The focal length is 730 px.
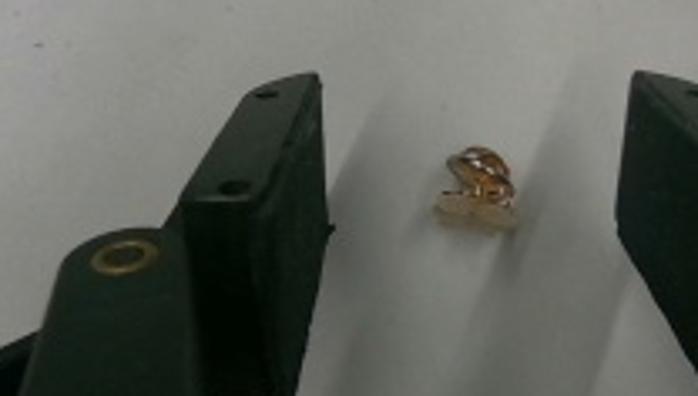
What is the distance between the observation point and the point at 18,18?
0.123m

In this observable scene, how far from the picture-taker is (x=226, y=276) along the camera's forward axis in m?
0.072

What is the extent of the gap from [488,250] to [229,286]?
0.164 ft

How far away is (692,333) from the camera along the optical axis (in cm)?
7.9

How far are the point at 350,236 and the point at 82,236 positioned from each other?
40 mm

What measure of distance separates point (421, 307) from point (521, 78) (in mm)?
41

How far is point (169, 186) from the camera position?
114 mm

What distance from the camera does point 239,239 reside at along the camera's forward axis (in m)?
0.070

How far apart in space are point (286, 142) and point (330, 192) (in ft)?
0.104

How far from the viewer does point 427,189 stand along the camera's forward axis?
0.370 ft

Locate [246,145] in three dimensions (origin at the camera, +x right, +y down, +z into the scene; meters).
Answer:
(-0.011, -0.006, 0.081)

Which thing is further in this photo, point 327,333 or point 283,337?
point 327,333

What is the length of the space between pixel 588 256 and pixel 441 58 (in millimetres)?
40

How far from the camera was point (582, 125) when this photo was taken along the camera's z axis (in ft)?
0.377

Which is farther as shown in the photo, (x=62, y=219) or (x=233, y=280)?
(x=62, y=219)

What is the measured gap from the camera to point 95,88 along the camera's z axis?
11.9 centimetres

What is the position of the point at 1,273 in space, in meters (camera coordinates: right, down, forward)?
(-0.050, 0.011, 0.111)

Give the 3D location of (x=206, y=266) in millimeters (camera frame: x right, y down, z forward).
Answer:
(-13, 7, 72)

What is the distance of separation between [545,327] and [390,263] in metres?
0.025

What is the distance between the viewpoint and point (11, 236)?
11.3cm

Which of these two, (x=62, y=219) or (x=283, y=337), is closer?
(x=283, y=337)
